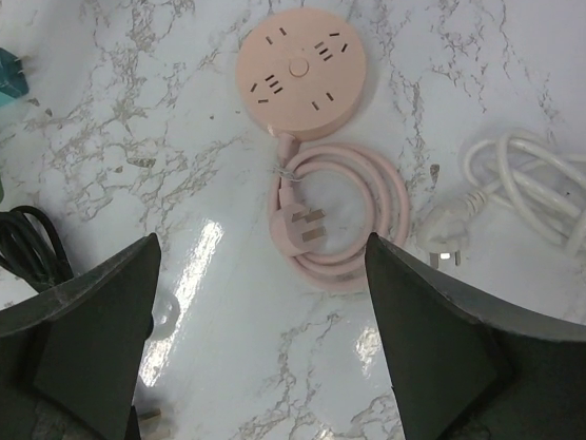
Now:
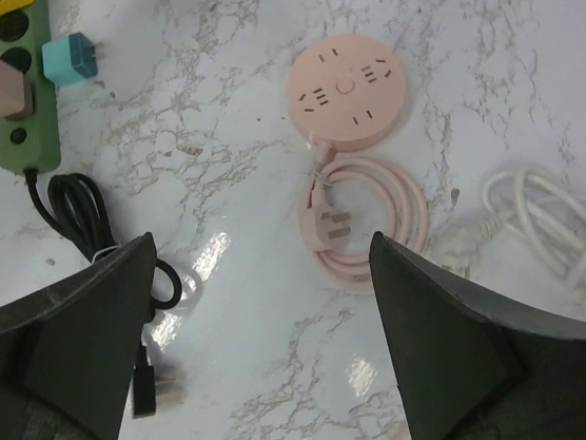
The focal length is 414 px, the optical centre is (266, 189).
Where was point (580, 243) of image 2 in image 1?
[575, 208]
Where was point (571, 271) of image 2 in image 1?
[569, 239]
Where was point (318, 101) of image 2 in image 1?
[272, 90]
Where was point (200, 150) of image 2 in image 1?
[153, 160]
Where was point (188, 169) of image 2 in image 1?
[143, 183]
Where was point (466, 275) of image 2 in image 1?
[457, 262]
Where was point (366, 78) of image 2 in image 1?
[321, 56]
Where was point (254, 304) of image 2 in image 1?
[235, 321]
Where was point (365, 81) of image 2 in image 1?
[320, 60]
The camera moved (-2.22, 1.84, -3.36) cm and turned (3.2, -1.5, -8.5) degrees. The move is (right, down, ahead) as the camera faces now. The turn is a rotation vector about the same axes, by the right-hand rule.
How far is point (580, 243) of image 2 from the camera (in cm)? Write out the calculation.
In image 1: (575, 208)
Lens distortion: small
Without the rotation = (575, 208) rotated by (-3.2, 1.5, 8.5) degrees = (586, 279)
Shift in y = 279 - 243 = 36 px
Pixels from centre = 279 - 189 = 90 px
Depth = (focal length * move down - pixels from centre * move ahead) / shift = (414 * 1.84 - 90 * (-3.36)) / 36 = (761.76 - (-302.4)) / 36 = 1064.16 / 36 = 29.6 cm
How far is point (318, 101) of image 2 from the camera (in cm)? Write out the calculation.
In image 1: (272, 90)
Lens distortion: small
Without the rotation = (272, 90) rotated by (-3.2, 1.5, 8.5) degrees = (295, 117)
Shift in x = 295 - 318 = -23 px
Pixels from centre = 295 - 266 = 29 px
Depth = (focal length * move right - pixels from centre * move ahead) / shift = (414 * (-2.22) - 29 * (-3.36)) / (-23) = (-919.08 - (-97.44)) / (-23) = -821.64 / (-23) = 35.7 cm
